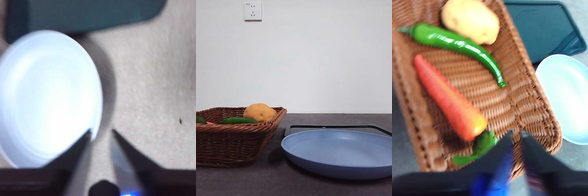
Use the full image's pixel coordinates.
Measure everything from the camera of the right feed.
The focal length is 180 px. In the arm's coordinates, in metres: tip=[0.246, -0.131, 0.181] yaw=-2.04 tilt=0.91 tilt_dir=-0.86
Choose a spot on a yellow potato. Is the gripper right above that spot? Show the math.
Yellow potato: at (470, 20)
Spot straight below the gripper: (464, 168)
Error right in the image ≈ -0.031 m, ignoring height (the point only appears right of the landing spot because of the viewpoint)
Error up in the image ≈ 0.203 m
Image right, in the arm's axes = (cos(yaw), sin(yaw)) = (cos(-2.04), sin(-2.04)) = (-0.452, -0.892)
Image up, in the arm's axes = (-sin(yaw), cos(yaw)) = (0.892, -0.452)
Move = error right × image right + error up × image up = -0.031 × (-0.452, -0.892) + 0.203 × (0.892, -0.452) = (0.195, -0.064) m
Target = tip + move = (0.246, -0.131) + (0.195, -0.064) = (0.441, -0.195) m
Length of the move = √(0.195² + (-0.064)²) = 0.205 m
Lined up (within 0.02 m)? 0.205 ≥ 0.02, so no
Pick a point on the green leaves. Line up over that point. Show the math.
Green leaves: at (479, 145)
Spot straight below the gripper: (464, 168)
Error right in the image ≈ 0.007 m
Error up in the image ≈ 0.024 m
Image right, in the arm's axes = (cos(yaw), sin(yaw)) = (cos(-2.04), sin(-2.04)) = (-0.452, -0.892)
Image up, in the arm's axes = (-sin(yaw), cos(yaw)) = (0.892, -0.452)
Move = error right × image right + error up × image up = 0.007 × (-0.452, -0.892) + 0.024 × (0.892, -0.452) = (0.018, -0.017) m
Target = tip + move = (0.246, -0.131) + (0.018, -0.017) = (0.264, -0.148) m
Length of the move = √(0.018² + (-0.017)²) = 0.025 m
Already lined up (within 0.02 m)? 0.025 ≥ 0.02, so no
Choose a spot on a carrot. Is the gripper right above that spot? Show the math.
Carrot: at (449, 98)
Spot straight below the gripper: (464, 168)
Error right in the image ≈ -0.038 m
Error up in the image ≈ 0.080 m
Image right, in the arm's axes = (cos(yaw), sin(yaw)) = (cos(-2.04), sin(-2.04)) = (-0.452, -0.892)
Image up, in the arm's axes = (-sin(yaw), cos(yaw)) = (0.892, -0.452)
Move = error right × image right + error up × image up = -0.038 × (-0.452, -0.892) + 0.080 × (0.892, -0.452) = (0.089, -0.002) m
Target = tip + move = (0.246, -0.131) + (0.089, -0.002) = (0.335, -0.133) m
Length of the move = √(0.089² + (-0.002)²) = 0.089 m
Lined up (within 0.02 m)? 0.089 ≥ 0.02, so no
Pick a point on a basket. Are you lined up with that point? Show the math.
Basket: at (540, 119)
Spot straight below the gripper: (464, 168)
Error right in the image ≈ 0.102 m
Error up in the image ≈ 0.074 m
Image right, in the arm's axes = (cos(yaw), sin(yaw)) = (cos(-2.04), sin(-2.04)) = (-0.452, -0.892)
Image up, in the arm's axes = (-sin(yaw), cos(yaw)) = (0.892, -0.452)
Move = error right × image right + error up × image up = 0.102 × (-0.452, -0.892) + 0.074 × (0.892, -0.452) = (0.020, -0.124) m
Target = tip + move = (0.246, -0.131) + (0.020, -0.124) = (0.266, -0.255) m
Length of the move = √(0.020² + (-0.124)²) = 0.126 m
Lined up (within 0.02 m)? 0.126 ≥ 0.02, so no
